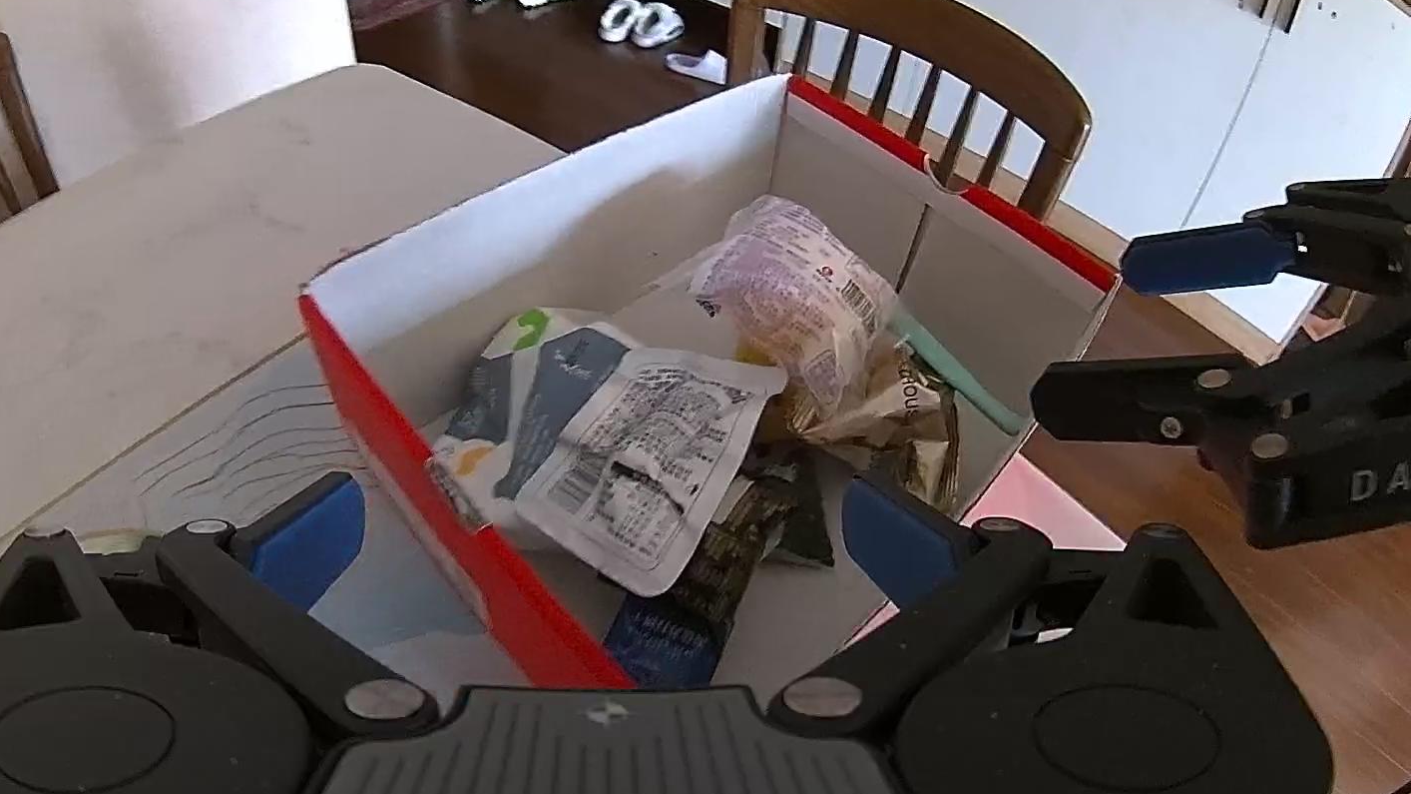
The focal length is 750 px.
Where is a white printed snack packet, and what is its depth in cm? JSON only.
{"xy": [792, 290], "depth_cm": 29.2}
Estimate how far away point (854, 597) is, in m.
0.28
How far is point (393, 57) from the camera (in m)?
2.22
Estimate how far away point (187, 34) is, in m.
1.03
